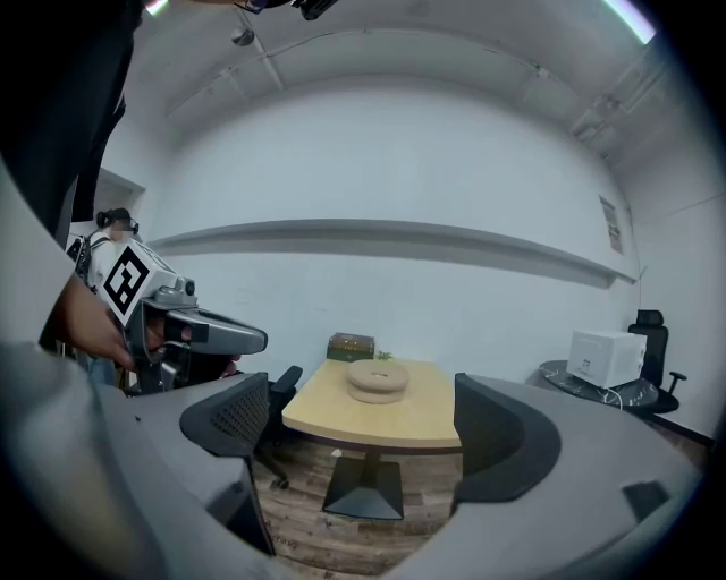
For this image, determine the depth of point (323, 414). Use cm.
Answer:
The depth is 42.0 centimeters.
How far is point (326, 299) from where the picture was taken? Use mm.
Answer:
Close to 993 millimeters.
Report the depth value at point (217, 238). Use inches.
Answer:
Approximately 42.6 inches.
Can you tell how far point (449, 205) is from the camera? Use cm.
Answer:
79.2 centimeters.
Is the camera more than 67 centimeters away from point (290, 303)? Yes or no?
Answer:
yes
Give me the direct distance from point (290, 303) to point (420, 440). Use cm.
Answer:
94.1 centimeters or so.
